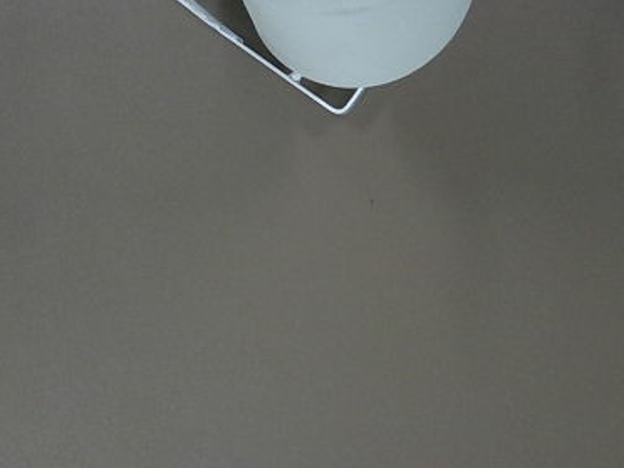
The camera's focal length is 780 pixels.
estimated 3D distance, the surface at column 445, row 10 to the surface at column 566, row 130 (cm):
13.2
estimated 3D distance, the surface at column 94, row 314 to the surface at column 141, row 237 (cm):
4.2
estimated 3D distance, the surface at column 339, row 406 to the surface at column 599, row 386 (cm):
11.2
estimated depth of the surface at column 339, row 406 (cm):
35.0
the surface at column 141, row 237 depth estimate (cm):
35.3
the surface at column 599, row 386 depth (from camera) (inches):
13.3
